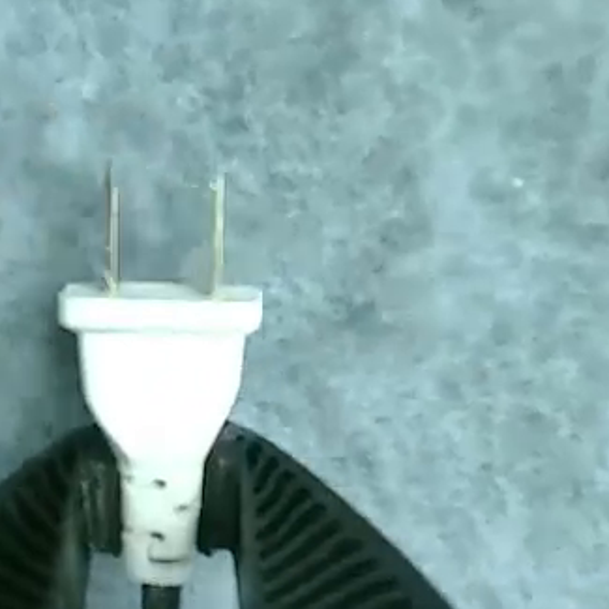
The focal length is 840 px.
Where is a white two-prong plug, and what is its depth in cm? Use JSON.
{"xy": [163, 371], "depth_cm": 10.4}
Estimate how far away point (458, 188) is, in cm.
10.7
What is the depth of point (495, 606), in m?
0.14
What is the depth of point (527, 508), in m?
0.13
